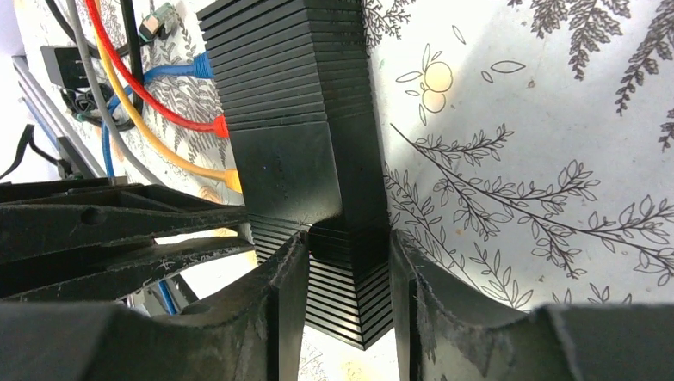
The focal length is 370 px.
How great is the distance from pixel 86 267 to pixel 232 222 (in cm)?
6.9

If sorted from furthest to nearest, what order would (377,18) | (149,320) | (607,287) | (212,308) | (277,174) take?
1. (277,174)
2. (377,18)
3. (607,287)
4. (212,308)
5. (149,320)

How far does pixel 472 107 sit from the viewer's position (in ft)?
0.376

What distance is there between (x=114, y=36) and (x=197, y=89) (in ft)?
0.404

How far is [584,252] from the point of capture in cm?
10.4

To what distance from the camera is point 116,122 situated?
345mm

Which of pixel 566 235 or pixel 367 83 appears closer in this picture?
pixel 566 235

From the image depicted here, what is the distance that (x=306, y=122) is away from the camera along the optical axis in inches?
5.14

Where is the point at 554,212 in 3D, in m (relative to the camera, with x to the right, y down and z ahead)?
(0.064, 0.007, 0.106)

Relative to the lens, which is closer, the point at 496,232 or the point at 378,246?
the point at 496,232

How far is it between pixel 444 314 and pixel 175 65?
22.7 centimetres

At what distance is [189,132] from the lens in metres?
0.252

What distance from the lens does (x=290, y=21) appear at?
0.120m

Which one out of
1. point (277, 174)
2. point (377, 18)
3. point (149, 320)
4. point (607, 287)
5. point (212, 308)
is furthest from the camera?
point (277, 174)

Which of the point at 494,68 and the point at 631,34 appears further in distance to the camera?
the point at 494,68

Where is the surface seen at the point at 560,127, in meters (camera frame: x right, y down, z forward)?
(0.061, -0.017, 0.099)

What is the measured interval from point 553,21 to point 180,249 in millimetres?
187

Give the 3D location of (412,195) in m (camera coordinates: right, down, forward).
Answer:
(0.029, 0.002, 0.140)

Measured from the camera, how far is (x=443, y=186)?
130mm

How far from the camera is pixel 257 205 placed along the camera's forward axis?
16.9 centimetres

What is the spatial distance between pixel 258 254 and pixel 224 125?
7.2cm

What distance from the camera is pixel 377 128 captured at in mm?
142

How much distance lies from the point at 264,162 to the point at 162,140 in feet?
0.559
